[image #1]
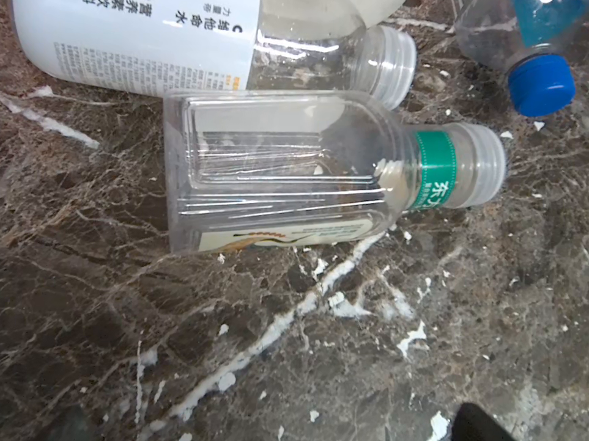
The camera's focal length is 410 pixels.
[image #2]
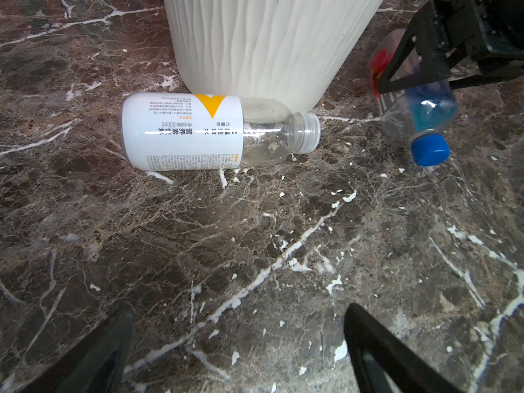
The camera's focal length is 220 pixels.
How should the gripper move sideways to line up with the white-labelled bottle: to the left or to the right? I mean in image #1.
left

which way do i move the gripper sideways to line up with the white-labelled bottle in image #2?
left

